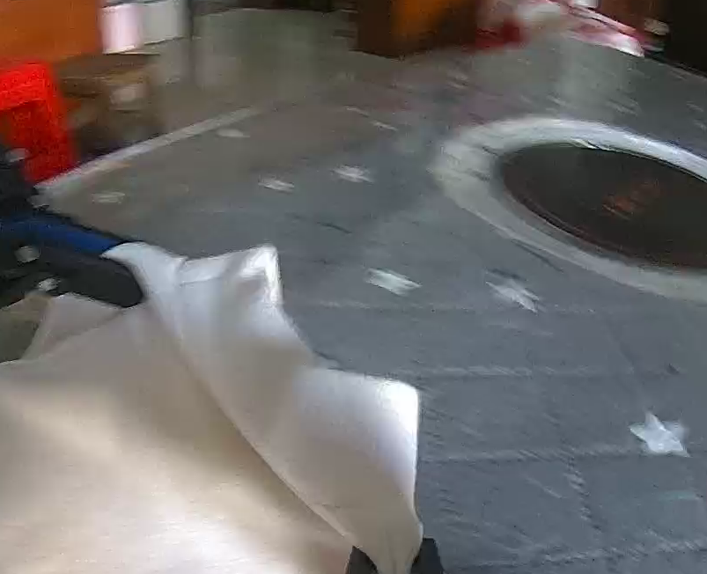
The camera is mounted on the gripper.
Q: Does point (605, 446) appear closer to the camera than point (60, 495) in this picture?
A: No.
Q: What is the distance between the camera and point (474, 570)? A rough figure will do. Answer in a sentence.
A: Its depth is about 22 cm.
Q: Of point (109, 175) and point (85, 130), which lies nearer to the camera? Answer in a sentence.
A: Point (109, 175) is nearer.
